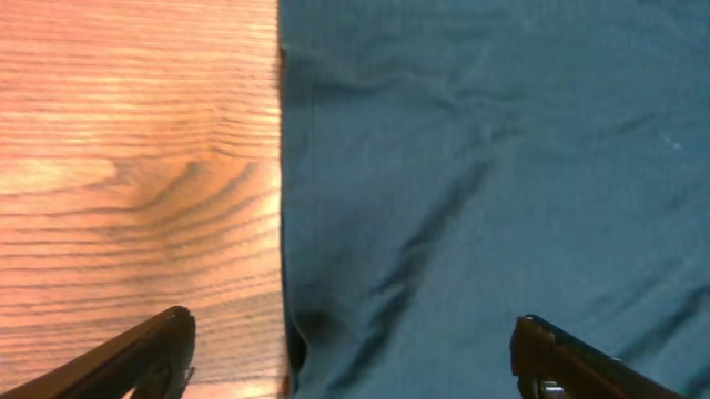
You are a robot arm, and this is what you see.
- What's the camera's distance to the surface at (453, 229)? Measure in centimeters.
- Around 22.0 cm
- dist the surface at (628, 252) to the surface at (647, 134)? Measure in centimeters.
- Around 8.2 cm
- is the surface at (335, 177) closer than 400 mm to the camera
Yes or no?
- Yes
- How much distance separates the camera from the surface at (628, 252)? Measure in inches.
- Around 9.7 in
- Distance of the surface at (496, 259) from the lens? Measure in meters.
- Around 0.227 m
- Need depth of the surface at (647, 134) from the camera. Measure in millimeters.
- Around 243 mm
